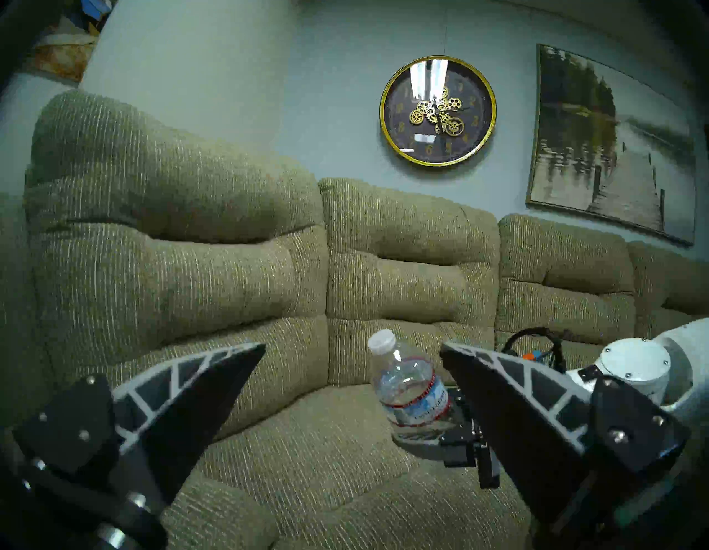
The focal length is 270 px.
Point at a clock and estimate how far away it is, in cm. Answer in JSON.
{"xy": [436, 107], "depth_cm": 132.0}
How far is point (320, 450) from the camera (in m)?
0.488
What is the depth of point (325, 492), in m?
0.396
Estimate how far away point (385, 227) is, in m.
0.892
